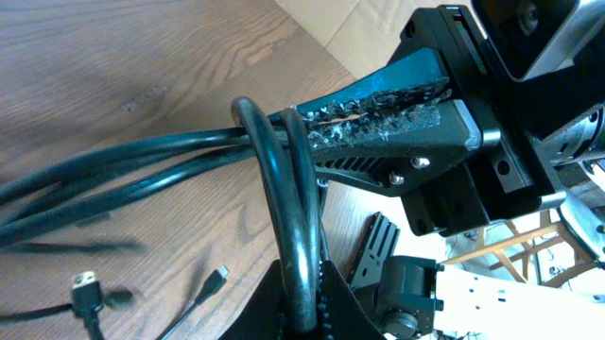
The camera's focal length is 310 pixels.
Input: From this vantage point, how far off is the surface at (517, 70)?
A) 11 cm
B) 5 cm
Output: A) 11 cm
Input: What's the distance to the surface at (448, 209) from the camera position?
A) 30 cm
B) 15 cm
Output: B) 15 cm
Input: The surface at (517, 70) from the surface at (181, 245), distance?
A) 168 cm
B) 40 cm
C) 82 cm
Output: B) 40 cm
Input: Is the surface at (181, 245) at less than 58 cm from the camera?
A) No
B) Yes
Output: B) Yes
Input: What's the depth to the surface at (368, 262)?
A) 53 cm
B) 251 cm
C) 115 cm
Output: A) 53 cm
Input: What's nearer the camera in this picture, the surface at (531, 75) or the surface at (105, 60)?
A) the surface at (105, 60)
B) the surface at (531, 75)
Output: B) the surface at (531, 75)
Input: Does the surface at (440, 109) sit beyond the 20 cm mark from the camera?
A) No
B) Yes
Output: A) No
